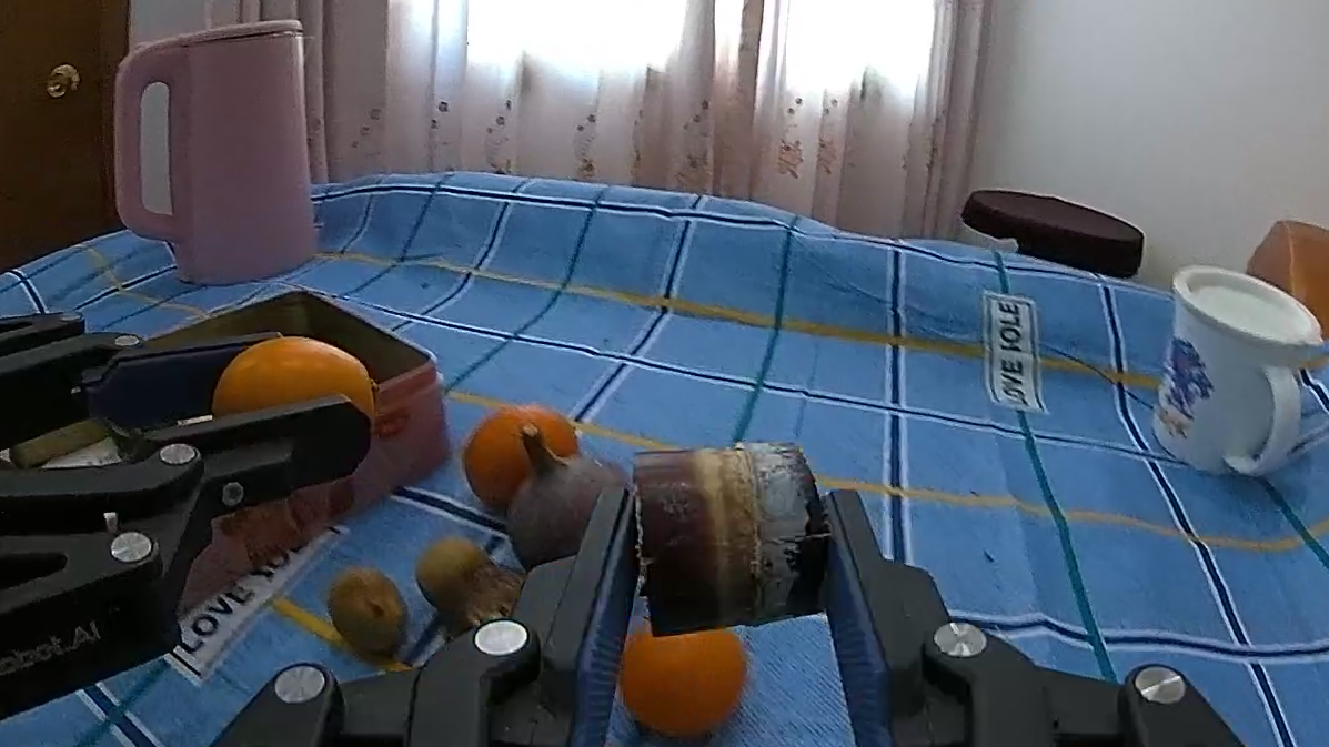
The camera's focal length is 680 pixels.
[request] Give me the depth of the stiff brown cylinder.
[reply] about 0.104m
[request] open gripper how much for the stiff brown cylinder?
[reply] about 0.030m
